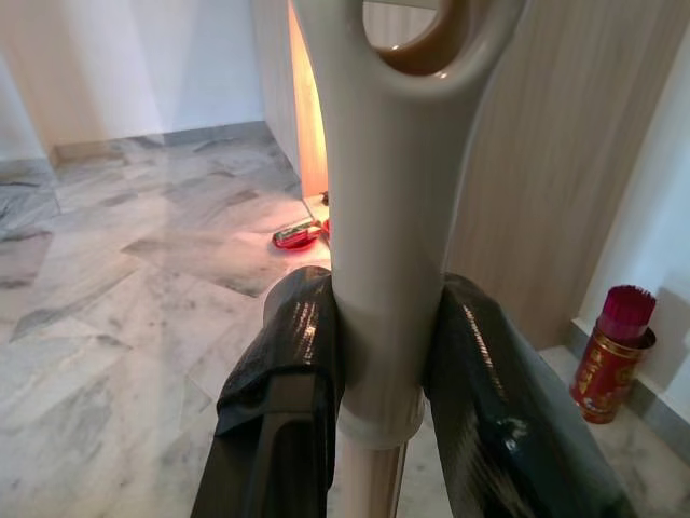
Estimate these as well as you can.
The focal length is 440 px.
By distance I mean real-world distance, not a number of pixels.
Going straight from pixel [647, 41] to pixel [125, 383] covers 1271 mm.
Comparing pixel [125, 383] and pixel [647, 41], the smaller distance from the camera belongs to pixel [647, 41].
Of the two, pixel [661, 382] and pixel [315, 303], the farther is pixel [661, 382].
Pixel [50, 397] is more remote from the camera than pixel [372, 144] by 951 mm.
